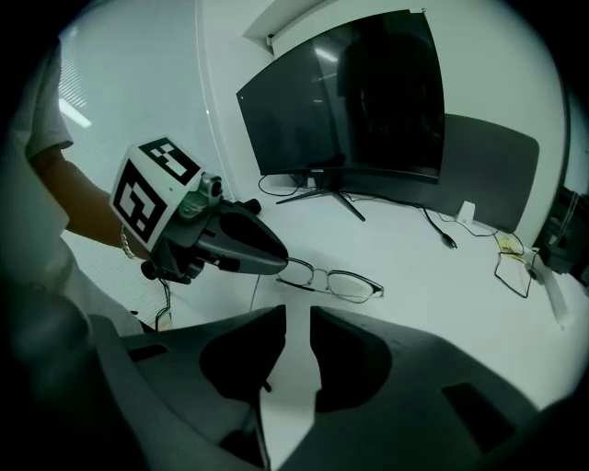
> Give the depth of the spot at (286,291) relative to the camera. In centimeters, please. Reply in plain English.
The camera sees the spot at (286,291) at a depth of 21.0 centimeters.
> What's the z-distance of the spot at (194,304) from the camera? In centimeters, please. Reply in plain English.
Relative to the camera, the spot at (194,304) sits at a depth of 21.8 centimeters.
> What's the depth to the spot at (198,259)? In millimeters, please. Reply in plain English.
The spot at (198,259) sits 148 millimeters from the camera.
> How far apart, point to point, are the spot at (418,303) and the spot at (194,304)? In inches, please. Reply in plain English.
The direct distance between the spot at (418,303) and the spot at (194,304) works out to 14.5 inches.
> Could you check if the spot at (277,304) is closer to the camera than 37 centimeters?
Yes
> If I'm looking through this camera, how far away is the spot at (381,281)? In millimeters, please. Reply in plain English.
The z-distance from the camera to the spot at (381,281) is 183 millimeters.
